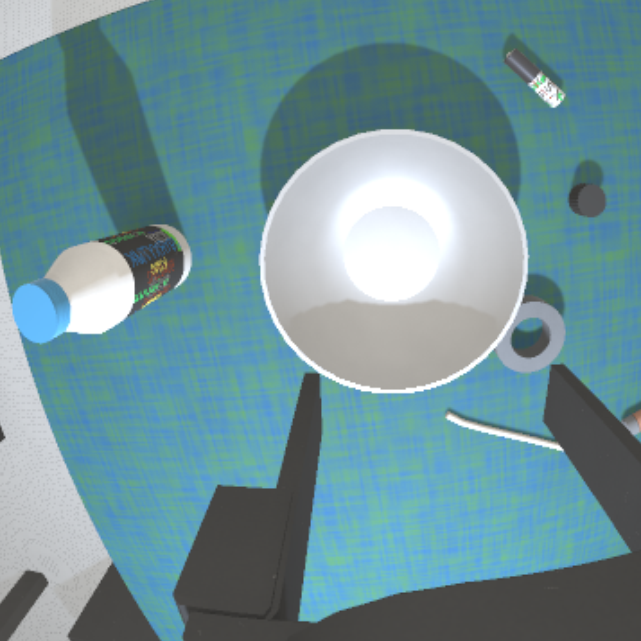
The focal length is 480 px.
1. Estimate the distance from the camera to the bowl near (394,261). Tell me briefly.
The bowl near (394,261) sits 13.3 inches from the camera.
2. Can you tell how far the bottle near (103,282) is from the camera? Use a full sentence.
The bottle near (103,282) lies at roughly 9.4 inches from the camera.
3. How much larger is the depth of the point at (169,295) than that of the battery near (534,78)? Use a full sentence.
Relative to the battery near (534,78), the point at (169,295) is further back by 3.5 inches.
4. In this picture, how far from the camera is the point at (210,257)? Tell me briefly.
The scene depth at the point at (210,257) is 13.9 inches.
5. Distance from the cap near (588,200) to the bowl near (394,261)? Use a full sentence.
The estimated distance from the cap near (588,200) to the bowl near (394,261) is 5.9 inches.
